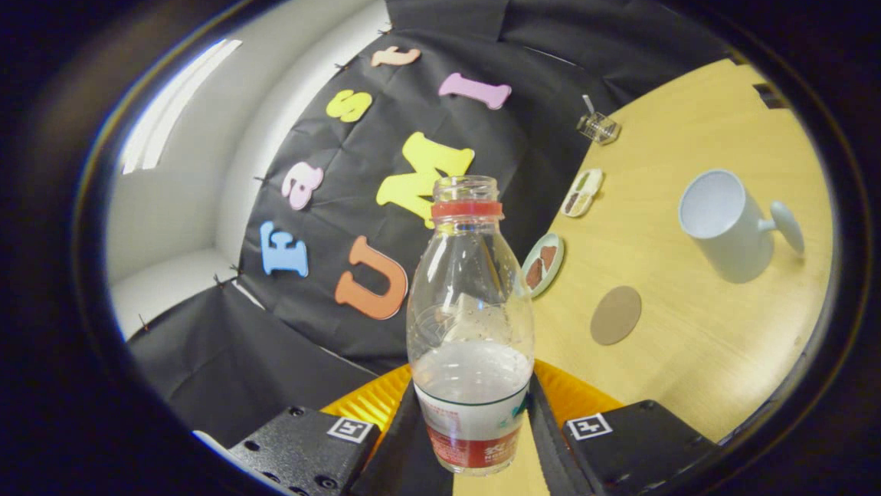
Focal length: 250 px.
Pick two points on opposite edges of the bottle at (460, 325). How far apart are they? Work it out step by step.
Actual size ≈ 5.4 cm
Endpoints: (408, 327), (532, 323)
Apparent size = √((532 − 408)² + (327 − 323)²) = 124 px
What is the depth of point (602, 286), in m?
0.377
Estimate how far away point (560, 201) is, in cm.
82.0
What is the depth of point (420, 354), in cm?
10.1
